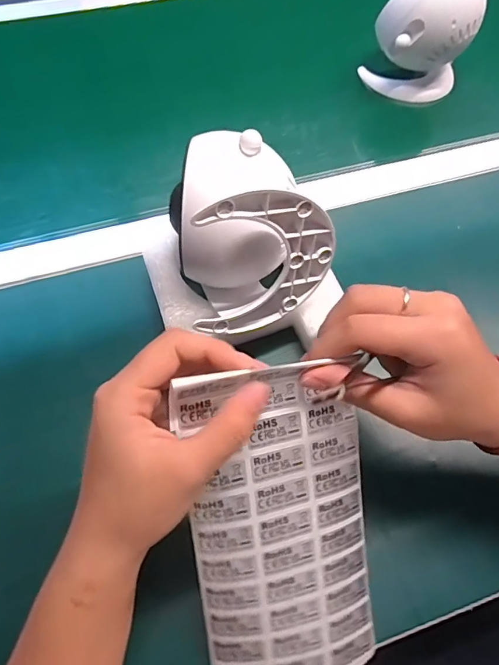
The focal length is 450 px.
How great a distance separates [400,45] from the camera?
18.84 inches

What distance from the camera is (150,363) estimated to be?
0.224 metres

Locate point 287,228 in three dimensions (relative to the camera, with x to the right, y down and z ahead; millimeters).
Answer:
(25, -69, 294)

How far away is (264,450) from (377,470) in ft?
0.438

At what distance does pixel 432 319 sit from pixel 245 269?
16.0 cm

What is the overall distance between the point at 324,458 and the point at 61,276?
323mm

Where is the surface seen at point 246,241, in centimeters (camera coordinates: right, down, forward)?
(-0.2, -6.3, 31.0)

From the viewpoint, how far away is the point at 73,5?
681 mm

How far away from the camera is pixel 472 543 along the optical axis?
33.9 centimetres

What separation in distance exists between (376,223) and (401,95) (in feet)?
0.708

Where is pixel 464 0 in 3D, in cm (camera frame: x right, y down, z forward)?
(22.2, -34.2, 44.4)

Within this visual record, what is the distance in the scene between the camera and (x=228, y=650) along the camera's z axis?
27.5cm

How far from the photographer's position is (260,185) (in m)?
0.319

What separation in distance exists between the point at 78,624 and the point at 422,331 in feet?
0.692

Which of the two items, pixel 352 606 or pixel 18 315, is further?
pixel 18 315

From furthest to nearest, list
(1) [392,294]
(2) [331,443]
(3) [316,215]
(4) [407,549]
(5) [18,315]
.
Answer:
(5) [18,315] → (4) [407,549] → (3) [316,215] → (2) [331,443] → (1) [392,294]

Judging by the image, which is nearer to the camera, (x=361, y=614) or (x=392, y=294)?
(x=392, y=294)

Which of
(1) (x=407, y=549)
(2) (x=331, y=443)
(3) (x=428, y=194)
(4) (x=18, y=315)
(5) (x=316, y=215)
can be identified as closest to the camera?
(2) (x=331, y=443)

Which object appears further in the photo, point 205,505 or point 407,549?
point 407,549

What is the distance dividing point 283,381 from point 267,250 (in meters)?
0.113

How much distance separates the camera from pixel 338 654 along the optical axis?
287 mm

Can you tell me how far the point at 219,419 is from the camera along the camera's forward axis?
21.1 centimetres

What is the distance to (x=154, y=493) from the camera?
216 millimetres
